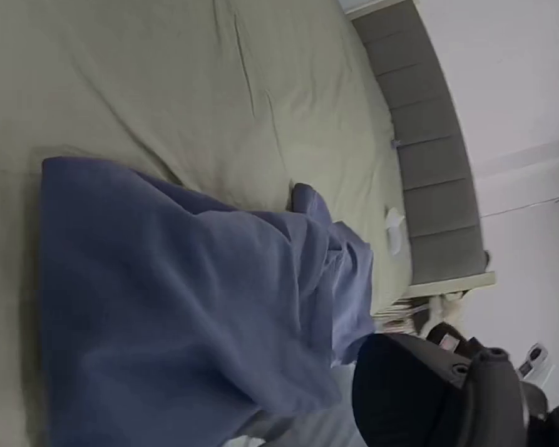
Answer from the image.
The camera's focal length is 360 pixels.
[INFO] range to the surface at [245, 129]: 32.6 centimeters
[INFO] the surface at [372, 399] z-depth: 9.0 centimeters
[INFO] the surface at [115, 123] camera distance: 18.1 centimeters
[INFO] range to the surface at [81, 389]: 11.3 centimeters
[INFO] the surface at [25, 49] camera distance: 12.7 centimeters
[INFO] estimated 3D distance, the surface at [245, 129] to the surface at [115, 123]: 16.1 centimeters
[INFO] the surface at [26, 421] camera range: 11.6 centimeters
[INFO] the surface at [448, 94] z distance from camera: 121.0 centimeters
